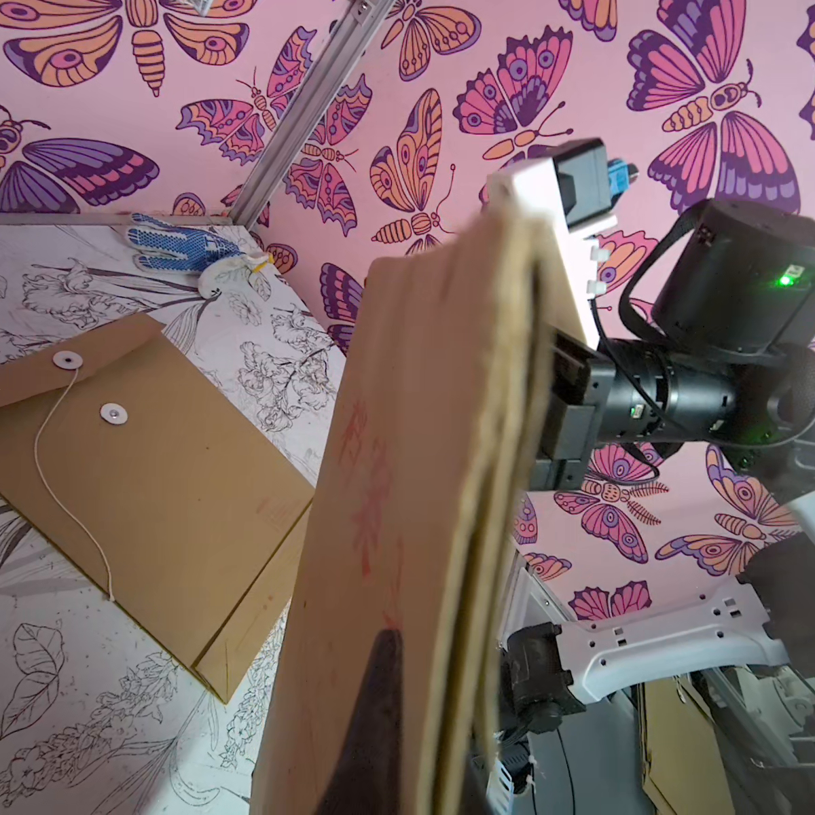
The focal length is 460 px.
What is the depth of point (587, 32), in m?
0.585
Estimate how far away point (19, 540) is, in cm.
35.6
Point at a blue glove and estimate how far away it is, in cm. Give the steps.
Location: (171, 247)
Edge pixels: (123, 237), (220, 259)
Size in the image = sqrt((220 - 123)^2 + (259 - 237)^2) = 99 px
True size: about 13.1 cm
Depth = focal length * true size / size in the image = 460 * 13.1 / 99 = 60.9 cm
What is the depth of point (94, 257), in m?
0.555
